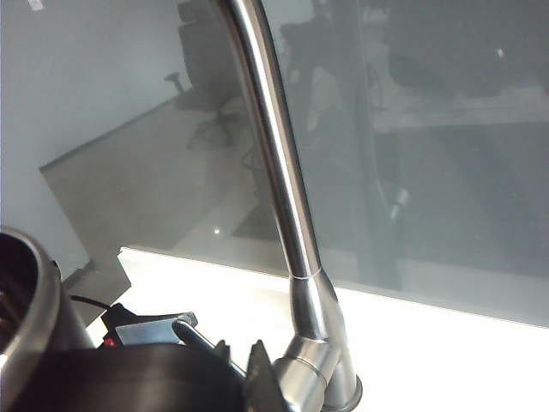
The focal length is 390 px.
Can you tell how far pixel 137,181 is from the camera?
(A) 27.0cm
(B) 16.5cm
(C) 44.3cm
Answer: (C) 44.3cm
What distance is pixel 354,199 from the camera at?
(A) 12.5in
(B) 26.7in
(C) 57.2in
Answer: (A) 12.5in
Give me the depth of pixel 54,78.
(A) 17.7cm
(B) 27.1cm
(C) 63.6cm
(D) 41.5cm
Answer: (D) 41.5cm
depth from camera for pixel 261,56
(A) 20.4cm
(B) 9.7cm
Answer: (A) 20.4cm
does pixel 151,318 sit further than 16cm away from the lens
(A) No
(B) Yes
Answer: (B) Yes
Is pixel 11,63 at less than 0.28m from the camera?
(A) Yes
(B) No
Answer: (B) No
